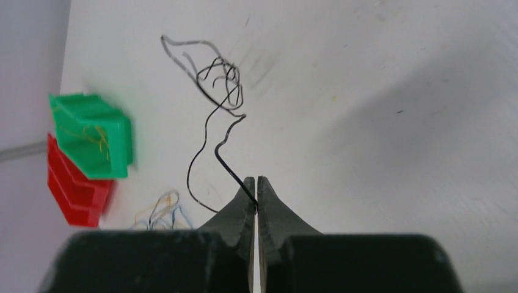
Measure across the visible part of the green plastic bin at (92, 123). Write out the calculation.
Physical size: about 17.1 cm
Edge pixels: (88, 94), (94, 179)
Apparent size = sqrt((94 - 88)^2 + (179 - 94)^2) = 85 px
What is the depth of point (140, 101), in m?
0.453
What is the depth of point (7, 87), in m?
0.623
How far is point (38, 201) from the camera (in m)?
0.806
